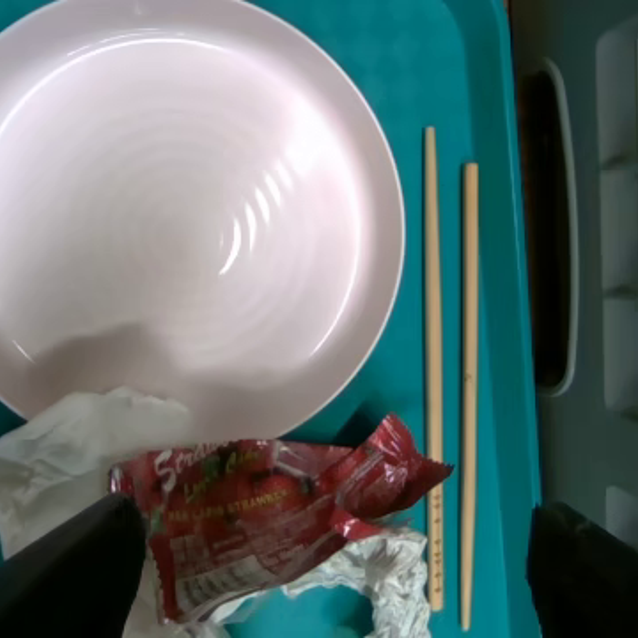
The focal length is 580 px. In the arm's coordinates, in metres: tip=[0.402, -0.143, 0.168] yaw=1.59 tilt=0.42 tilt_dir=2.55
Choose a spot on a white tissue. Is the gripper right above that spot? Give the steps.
White tissue: at (43, 466)
Where the gripper would land: (242, 355)
Offset right in the image ≈ -0.079 m
Offset up in the image ≈ -0.036 m
Image right, in the arm's axes = (cos(yaw), sin(yaw)) = (cos(1.59), sin(1.59)) = (-0.019, 1.000)
Image up, in the arm's axes = (-sin(yaw), cos(yaw)) = (-1.000, -0.019)
Move = offset right × image right + offset up × image up = -0.079 × (-0.019, 1.000) + (-0.036) × (-1.000, -0.019) = (0.038, -0.078) m
Target = tip + move = (0.402, -0.143) + (0.038, -0.078) = (0.440, -0.221) m
Length of the move = √(0.038² + (-0.078)²) = 0.087 m
Lined up (within 0.02 m)? 0.087 ≥ 0.02, so no
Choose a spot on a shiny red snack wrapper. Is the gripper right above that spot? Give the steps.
Shiny red snack wrapper: at (256, 505)
Where the gripper would land: (242, 355)
Offset right in the image ≈ 0.001 m
Offset up in the image ≈ -0.056 m
Image right, in the arm's axes = (cos(yaw), sin(yaw)) = (cos(1.59), sin(1.59)) = (-0.019, 1.000)
Image up, in the arm's axes = (-sin(yaw), cos(yaw)) = (-1.000, -0.019)
Move = offset right × image right + offset up × image up = 0.001 × (-0.019, 1.000) + (-0.056) × (-1.000, -0.019) = (0.056, 0.002) m
Target = tip + move = (0.402, -0.143) + (0.056, 0.002) = (0.458, -0.141) m
Length of the move = √(0.056² + 0.002²) = 0.056 m
Lined up (within 0.02 m)? 0.056 ≥ 0.02, so no
